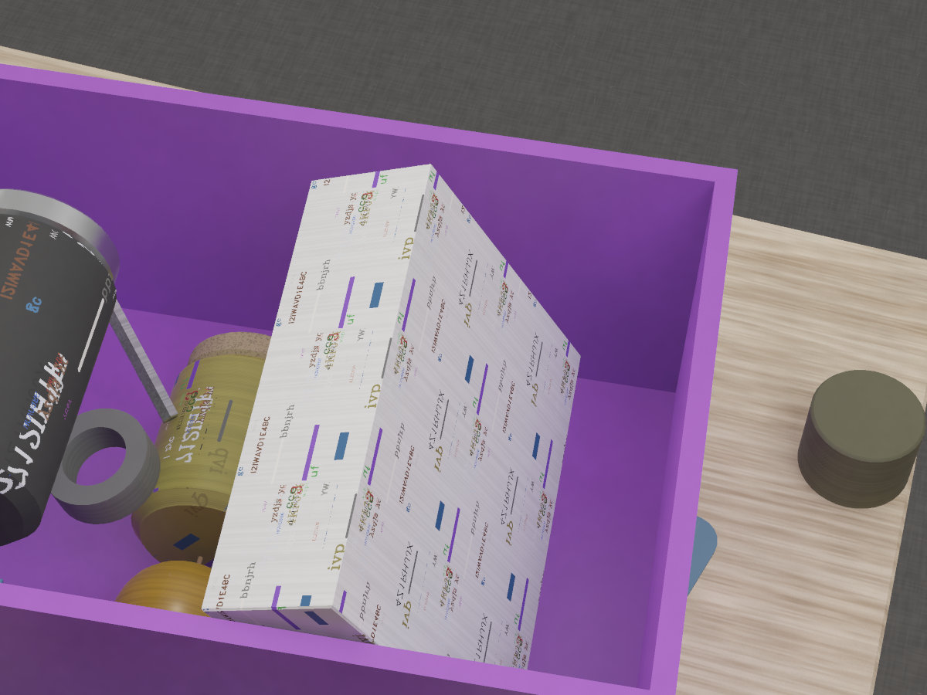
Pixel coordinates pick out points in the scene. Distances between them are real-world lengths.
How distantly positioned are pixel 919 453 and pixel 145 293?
93.4 centimetres

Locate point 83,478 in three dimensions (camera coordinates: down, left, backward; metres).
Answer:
(0.068, 0.198, -1.055)

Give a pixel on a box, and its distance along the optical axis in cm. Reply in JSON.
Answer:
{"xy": [399, 434], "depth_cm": 84.2}

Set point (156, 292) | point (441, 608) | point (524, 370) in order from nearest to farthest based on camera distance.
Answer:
1. point (441, 608)
2. point (524, 370)
3. point (156, 292)

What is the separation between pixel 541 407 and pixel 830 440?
0.167 metres

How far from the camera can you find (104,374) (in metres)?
1.098

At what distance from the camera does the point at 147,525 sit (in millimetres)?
978

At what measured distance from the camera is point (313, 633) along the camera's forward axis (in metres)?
0.813

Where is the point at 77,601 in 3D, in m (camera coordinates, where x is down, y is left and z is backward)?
(0.102, 0.155, -0.816)

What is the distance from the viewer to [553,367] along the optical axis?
98.0 cm

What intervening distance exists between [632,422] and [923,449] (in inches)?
32.06

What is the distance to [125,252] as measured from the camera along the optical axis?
1089 millimetres

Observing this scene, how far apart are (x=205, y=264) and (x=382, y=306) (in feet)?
0.835

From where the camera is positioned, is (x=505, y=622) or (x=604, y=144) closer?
(x=505, y=622)

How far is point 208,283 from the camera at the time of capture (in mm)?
1097

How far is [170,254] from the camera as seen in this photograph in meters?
1.084

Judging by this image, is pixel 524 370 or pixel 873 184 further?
pixel 873 184

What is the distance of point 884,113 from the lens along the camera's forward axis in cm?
210.0
